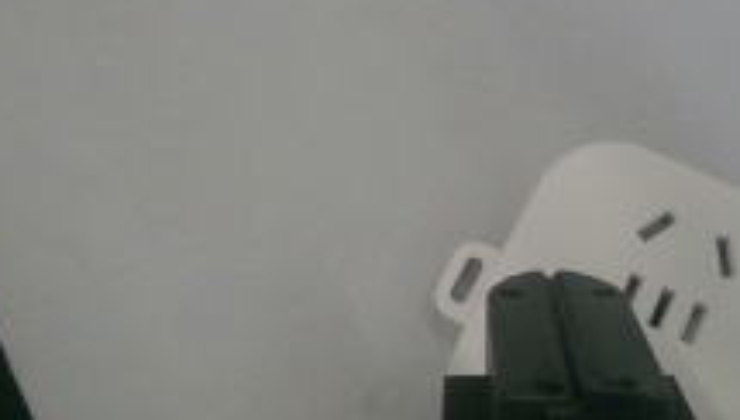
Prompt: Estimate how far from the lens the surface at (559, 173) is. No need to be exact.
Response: 6 inches or so.

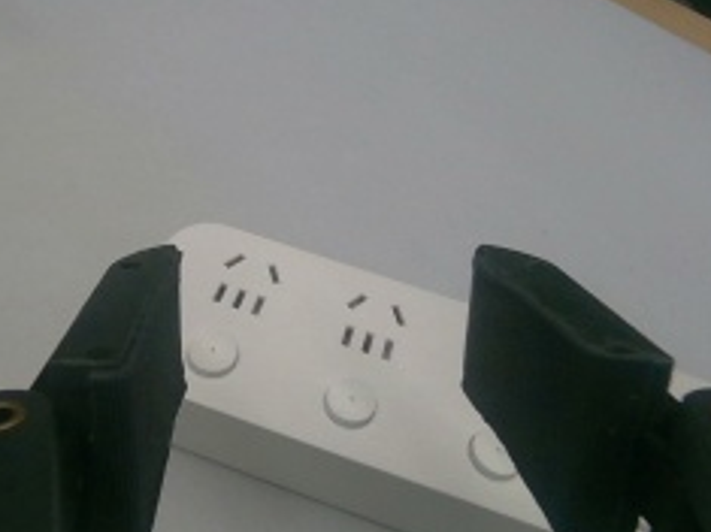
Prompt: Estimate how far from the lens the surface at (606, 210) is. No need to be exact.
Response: 13 inches or so.

